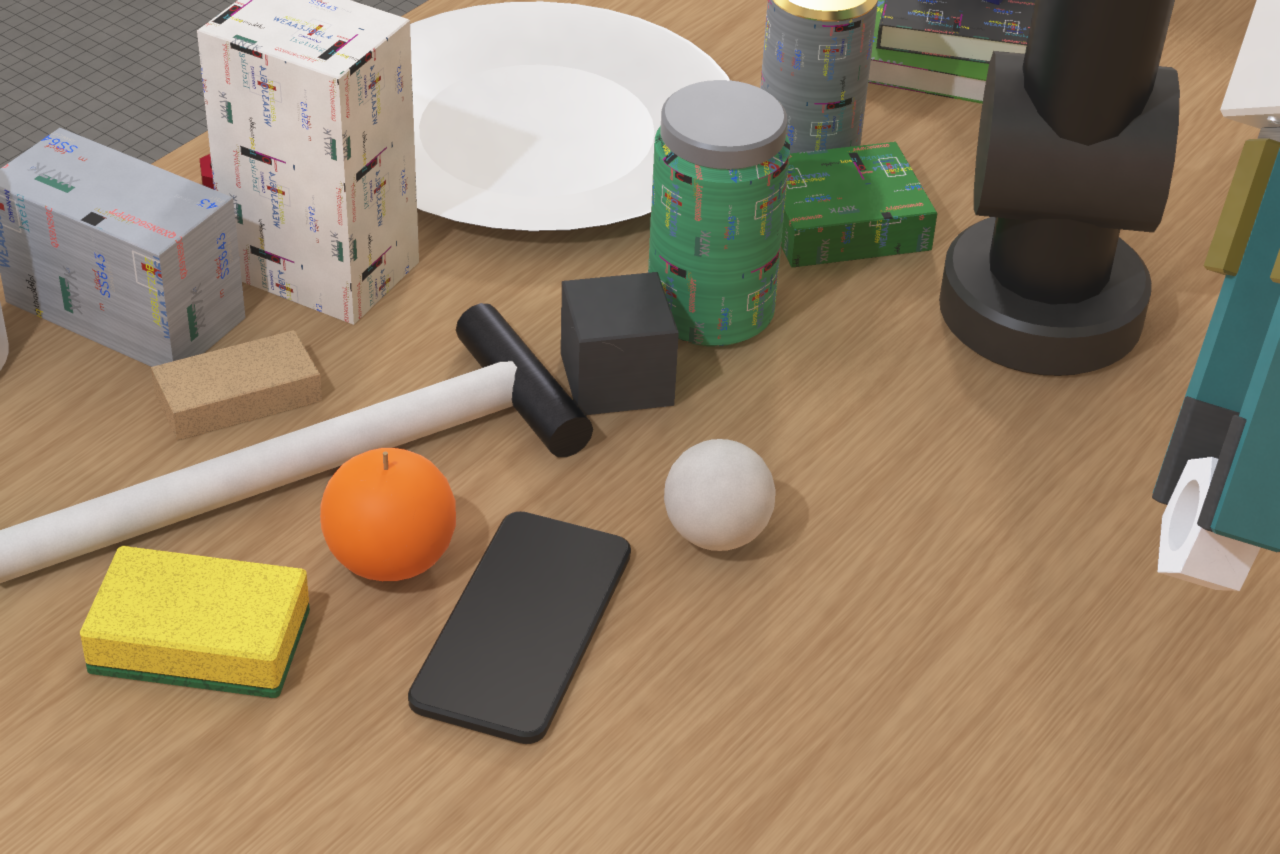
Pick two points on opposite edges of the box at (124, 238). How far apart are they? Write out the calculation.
True span ≈ 10.4 cm
Opposite edges: (85, 336), (153, 166)
Apparent span = sqrt((153 - 85)^2 + (336 - 166)^2) = 183 px
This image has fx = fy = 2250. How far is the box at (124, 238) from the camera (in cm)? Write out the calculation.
Distance = focal length * true span / apparent span = 2250 * 10.4 / 183 = 127.9 cm
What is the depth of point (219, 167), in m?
1.262
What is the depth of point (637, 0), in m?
1.564
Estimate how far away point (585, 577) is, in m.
1.129
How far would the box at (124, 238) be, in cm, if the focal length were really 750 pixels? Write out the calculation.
Distance = focal length * true span / apparent span = 750 * 10.4 / 183 = 42.6 cm
